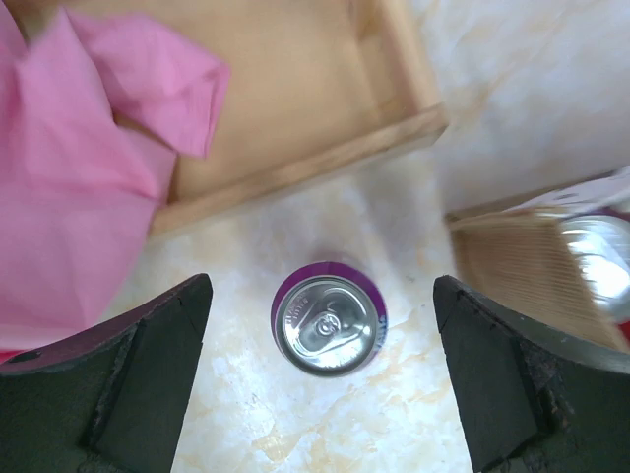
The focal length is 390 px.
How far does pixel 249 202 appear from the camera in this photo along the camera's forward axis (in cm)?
27.6

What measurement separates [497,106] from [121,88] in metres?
0.289

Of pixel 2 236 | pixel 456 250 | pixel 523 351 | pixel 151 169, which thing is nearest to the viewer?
pixel 523 351

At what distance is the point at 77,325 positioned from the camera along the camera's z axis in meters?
0.219

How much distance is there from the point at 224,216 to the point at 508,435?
25.4cm

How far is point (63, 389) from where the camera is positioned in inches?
2.58

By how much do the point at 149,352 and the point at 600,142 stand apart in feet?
1.100

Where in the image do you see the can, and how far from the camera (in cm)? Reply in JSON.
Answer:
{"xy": [330, 325], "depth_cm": 19.7}

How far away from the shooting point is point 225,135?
1.026ft

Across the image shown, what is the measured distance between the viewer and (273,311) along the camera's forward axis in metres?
0.210

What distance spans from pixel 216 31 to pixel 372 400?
1.070ft

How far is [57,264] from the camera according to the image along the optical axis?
231 millimetres

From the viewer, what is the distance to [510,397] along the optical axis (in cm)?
8.9

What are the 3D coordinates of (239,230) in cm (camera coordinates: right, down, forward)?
(-6.6, -0.6, 31.8)

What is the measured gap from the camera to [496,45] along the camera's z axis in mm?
295

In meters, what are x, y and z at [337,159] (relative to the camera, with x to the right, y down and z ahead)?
(0.011, -0.052, 0.256)

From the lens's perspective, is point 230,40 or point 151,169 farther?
point 230,40

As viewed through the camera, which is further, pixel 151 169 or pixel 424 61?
pixel 151 169
